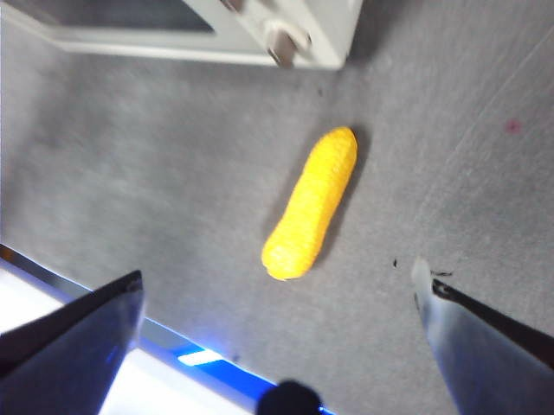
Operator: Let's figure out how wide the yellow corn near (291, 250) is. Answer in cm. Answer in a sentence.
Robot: I'd estimate 3.7 cm.
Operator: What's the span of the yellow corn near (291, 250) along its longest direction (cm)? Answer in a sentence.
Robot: It's 13.4 cm long.
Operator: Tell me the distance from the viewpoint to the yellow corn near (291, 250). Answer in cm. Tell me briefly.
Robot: 30.7 cm.
